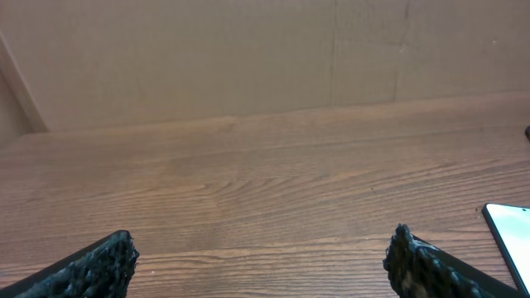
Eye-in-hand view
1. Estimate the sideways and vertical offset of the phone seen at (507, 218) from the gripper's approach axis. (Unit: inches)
It's 10.3 in right and 4.8 in down in the gripper's frame.
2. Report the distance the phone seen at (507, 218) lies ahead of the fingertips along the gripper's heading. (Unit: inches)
Approx. 6.2 in.
